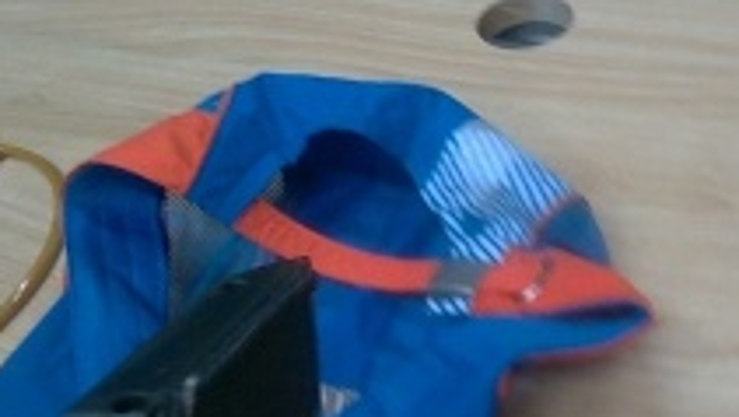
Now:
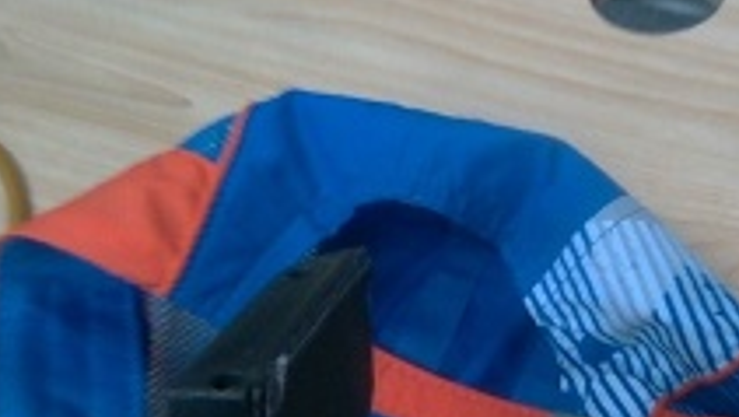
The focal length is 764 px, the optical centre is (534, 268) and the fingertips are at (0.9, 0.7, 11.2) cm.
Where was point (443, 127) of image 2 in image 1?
[362, 87]
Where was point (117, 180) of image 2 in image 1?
[152, 128]
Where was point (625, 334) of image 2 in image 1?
[486, 205]
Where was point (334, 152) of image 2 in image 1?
[292, 107]
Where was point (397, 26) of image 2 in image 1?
[338, 59]
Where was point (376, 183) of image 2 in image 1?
[319, 120]
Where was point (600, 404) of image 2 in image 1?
[474, 254]
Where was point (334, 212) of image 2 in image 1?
[293, 147]
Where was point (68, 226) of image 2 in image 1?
[121, 154]
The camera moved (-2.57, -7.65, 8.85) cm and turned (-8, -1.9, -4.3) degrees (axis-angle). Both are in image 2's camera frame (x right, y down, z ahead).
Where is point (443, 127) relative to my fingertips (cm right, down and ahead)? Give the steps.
Match in image 1: (362, 87)
Lens distortion: small
With the camera's turn undone = (362, 87) rotated by (8, 1.9, 4.3) degrees = (400, -41)
Parallax in y = -41 − 127 = -168 px
Pixels from centre = -41 − 268 = -309 px
Depth = (focal length × move down − pixels from centre × move ahead) / parallax = (764 × (-7.65) − (-309) × 8.85) / (-168) = (-5844.6 − (-2734.65)) / (-168) = -3109.95 / (-168) = 18.5 cm
Right of the camera = (x − centre x) × depth / focal length = (443 − 534) × 18.5 / 764 = -2.2 cm
Down from the camera = (y − centre y) × depth / focal length = (127 − 268) × 18.5 / 764 = -3.4 cm
From the fingertips = (right, down, depth) − fingertips = (-2.2, -3.4, 18.5) − (0.9, 0.7, 11.2) = (-3.1, -4.1, 7.3) cm
Between the fingers? no
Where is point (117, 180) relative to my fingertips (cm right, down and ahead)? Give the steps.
Match in image 1: (152, 128)
Lens distortion: small
With the camera's turn undone = (152, 128) rotated by (8, 1.9, 4.3) degrees = (185, -11)
Parallax in y = -11 − 180 = -191 px
Pixels from centre = -11 − 268 = -279 px
Depth = (focal length × move down − pixels from centre × move ahead) / parallax = (764 × (-7.65) − (-279) × 8.85) / (-191) = (-5844.6 − (-2469.15)) / (-191) = -3375.45 / (-191) = 17.7 cm
Right of the camera = (x − centre x) × depth / focal length = (117 − 534) × 17.7 / 764 = -9.7 cm
Down from the camera = (y − centre y) × depth / focal length = (180 − 268) × 17.7 / 764 = -2.0 cm
From the fingertips = (right, down, depth) − fingertips = (-9.7, -2.0, 17.7) − (0.9, 0.7, 11.2) = (-10.6, -2.7, 6.5) cm
Between the fingers? no
